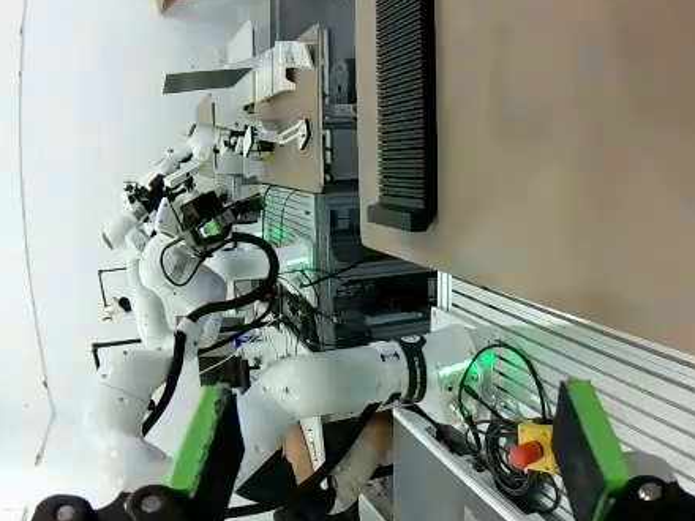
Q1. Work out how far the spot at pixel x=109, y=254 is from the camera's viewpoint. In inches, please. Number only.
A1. 187.4

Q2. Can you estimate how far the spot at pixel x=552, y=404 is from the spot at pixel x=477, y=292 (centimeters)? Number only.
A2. 27.9

